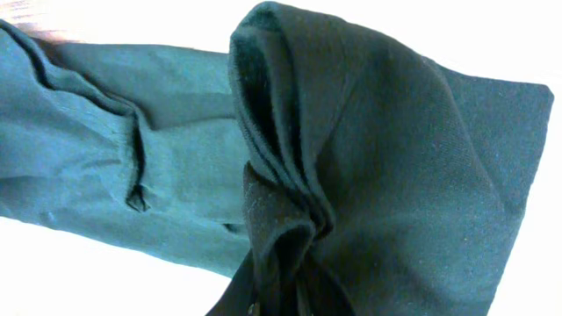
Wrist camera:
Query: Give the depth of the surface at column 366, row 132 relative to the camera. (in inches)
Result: Close to 6.1 in.
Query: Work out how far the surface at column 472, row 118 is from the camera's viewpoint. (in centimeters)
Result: Roughly 15.2 cm from the viewpoint.
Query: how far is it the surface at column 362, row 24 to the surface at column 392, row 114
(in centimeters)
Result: approx 5.5 cm
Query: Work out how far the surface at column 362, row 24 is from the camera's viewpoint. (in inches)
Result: 6.4 in.
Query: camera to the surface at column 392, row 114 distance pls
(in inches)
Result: I'd estimate 6.0 in.
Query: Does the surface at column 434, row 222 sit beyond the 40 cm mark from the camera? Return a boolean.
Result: False
